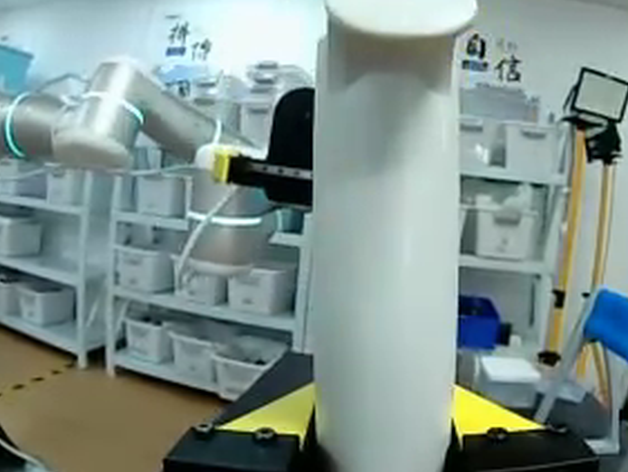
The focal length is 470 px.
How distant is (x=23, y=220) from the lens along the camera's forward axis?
2939mm

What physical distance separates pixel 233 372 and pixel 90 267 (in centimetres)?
135.5

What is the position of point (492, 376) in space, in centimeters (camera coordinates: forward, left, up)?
(80.9, -32.6, -26.7)

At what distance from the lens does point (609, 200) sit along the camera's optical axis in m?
2.016

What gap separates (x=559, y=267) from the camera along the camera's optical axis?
1.892 meters

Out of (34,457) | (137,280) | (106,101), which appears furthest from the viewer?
(137,280)

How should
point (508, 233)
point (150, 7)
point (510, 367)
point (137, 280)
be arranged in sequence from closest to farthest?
1. point (510, 367)
2. point (508, 233)
3. point (137, 280)
4. point (150, 7)

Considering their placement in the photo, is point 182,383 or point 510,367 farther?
point 182,383

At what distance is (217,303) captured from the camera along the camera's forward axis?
2451mm

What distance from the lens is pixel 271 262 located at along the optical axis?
275.1 cm

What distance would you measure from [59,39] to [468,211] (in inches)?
135.56

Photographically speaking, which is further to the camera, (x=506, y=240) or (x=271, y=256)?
(x=271, y=256)

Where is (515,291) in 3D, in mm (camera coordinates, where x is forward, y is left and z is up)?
(2522, -1144, -330)

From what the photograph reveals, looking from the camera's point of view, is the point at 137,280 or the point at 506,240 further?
the point at 137,280

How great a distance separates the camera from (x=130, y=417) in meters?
2.101

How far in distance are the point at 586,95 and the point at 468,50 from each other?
40.79 inches

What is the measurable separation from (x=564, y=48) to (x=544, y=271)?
146.3 cm

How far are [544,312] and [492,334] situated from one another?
0.603m

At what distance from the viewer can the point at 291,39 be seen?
2816 mm

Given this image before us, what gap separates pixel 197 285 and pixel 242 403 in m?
1.751

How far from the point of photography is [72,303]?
10.143 feet

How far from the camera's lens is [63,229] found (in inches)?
126.79

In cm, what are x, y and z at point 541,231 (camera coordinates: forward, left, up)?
(239.6, -125.4, 1.8)
